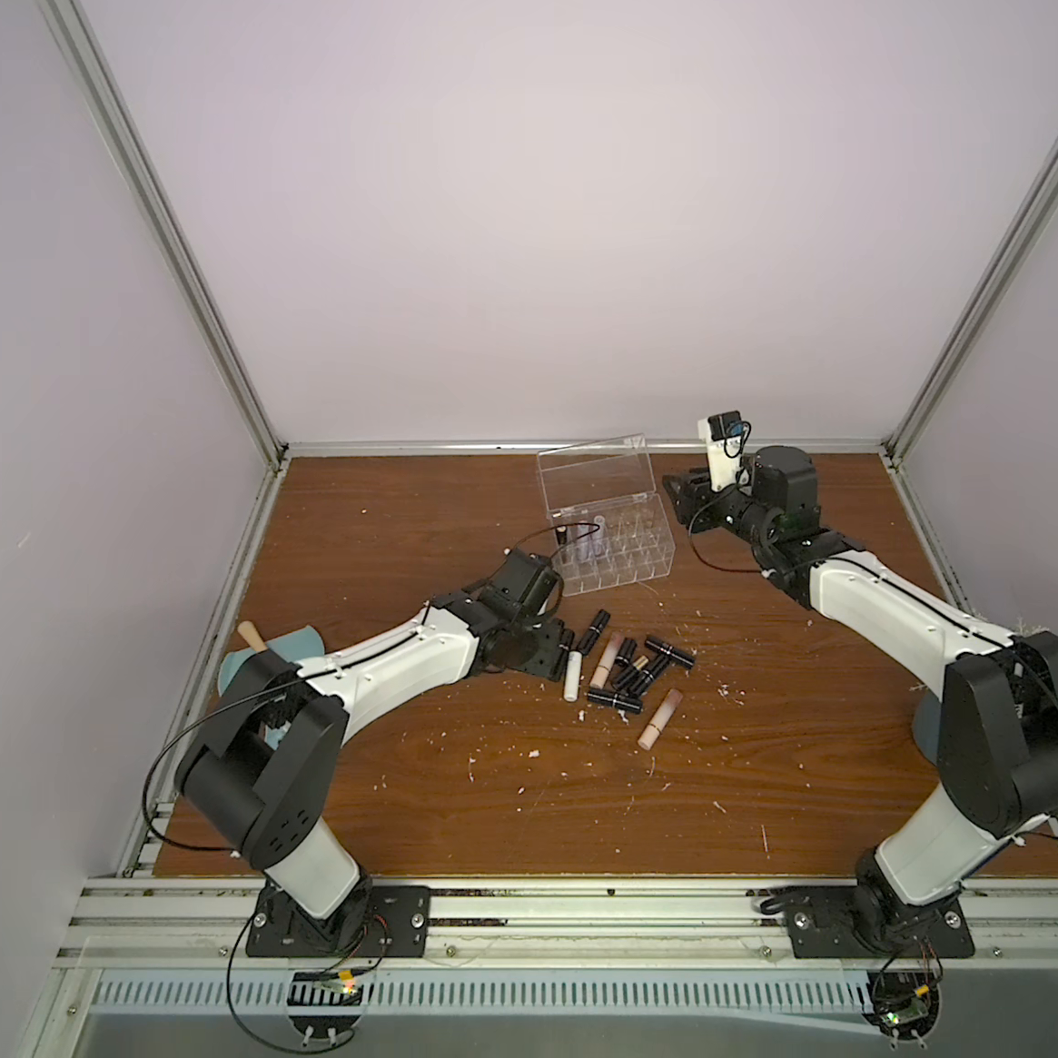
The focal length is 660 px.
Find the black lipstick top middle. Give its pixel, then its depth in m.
(601, 619), 0.987 m
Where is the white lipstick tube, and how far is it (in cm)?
(572, 677), 93.1 cm
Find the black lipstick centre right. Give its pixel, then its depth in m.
(637, 688), 0.917 m
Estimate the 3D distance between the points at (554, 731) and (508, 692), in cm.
8.7
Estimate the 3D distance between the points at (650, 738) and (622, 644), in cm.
14.2
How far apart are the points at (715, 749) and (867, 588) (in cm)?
38.5
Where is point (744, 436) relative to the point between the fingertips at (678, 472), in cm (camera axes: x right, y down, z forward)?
5.1, -3.6, -12.9
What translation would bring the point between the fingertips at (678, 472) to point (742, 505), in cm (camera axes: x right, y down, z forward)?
4.8, 4.5, -13.0
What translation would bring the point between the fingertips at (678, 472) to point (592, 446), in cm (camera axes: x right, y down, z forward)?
-10.8, -4.8, 13.7
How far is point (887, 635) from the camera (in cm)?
56.7
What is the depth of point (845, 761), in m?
0.873
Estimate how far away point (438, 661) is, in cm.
58.9
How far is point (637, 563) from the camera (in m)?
1.072
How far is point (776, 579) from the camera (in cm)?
68.5
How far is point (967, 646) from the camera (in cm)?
49.9
